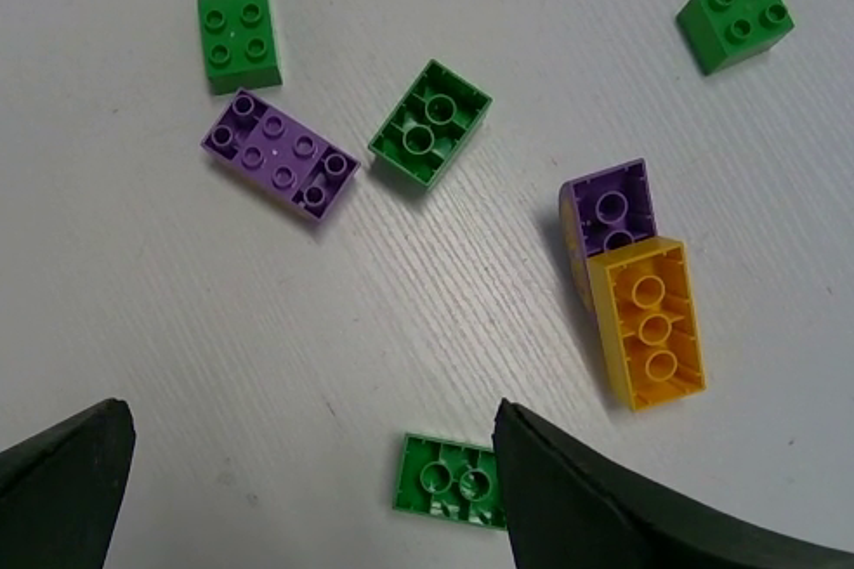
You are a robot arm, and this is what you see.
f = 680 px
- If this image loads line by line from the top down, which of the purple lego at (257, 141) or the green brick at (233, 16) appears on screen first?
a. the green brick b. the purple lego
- a.
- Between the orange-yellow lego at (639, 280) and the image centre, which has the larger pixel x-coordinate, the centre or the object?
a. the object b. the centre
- a.
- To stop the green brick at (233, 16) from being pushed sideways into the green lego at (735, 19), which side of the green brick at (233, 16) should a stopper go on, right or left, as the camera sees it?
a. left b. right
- b.
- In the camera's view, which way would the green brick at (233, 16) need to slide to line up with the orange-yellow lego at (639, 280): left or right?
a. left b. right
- b.
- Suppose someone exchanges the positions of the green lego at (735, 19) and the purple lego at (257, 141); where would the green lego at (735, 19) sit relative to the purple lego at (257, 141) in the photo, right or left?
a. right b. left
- b.
